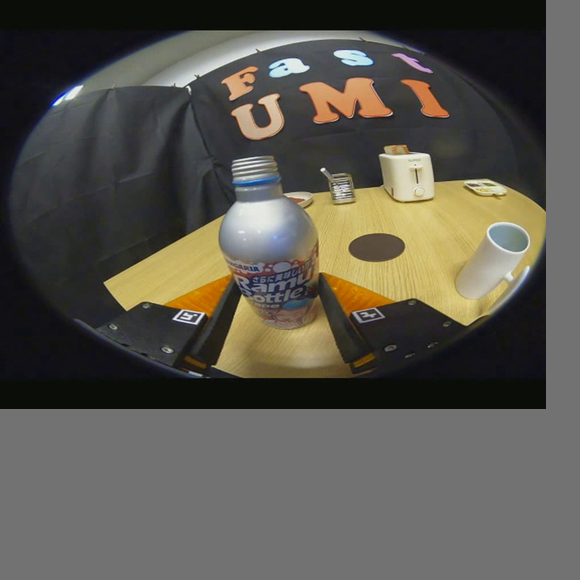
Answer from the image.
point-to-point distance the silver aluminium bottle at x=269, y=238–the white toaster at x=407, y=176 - 20 inches
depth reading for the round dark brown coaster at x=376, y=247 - 12 inches
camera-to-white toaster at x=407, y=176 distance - 17 inches
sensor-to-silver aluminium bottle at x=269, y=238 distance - 4 inches
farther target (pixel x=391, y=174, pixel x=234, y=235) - Pixel x=391, y=174
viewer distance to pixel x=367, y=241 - 13 inches
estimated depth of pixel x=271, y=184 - 4 inches
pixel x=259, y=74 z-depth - 35 inches
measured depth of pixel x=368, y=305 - 3 inches
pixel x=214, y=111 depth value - 47 inches
